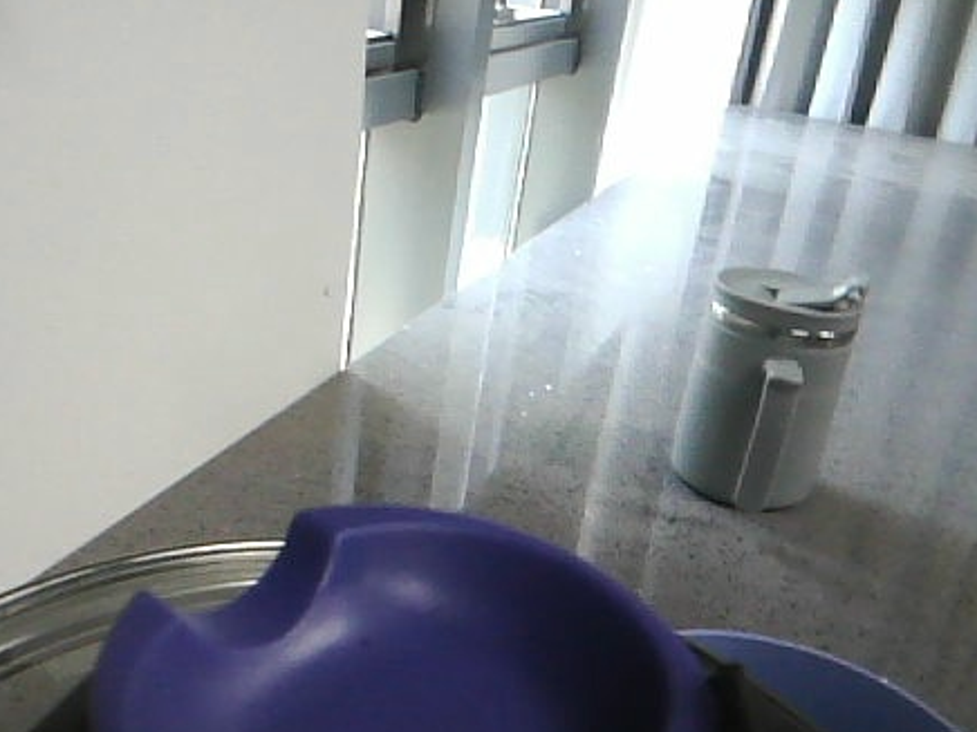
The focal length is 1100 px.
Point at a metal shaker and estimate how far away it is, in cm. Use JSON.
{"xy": [776, 334], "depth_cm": 61.0}
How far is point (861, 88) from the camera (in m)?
2.17
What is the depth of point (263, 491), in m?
0.59
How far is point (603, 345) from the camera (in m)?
0.86
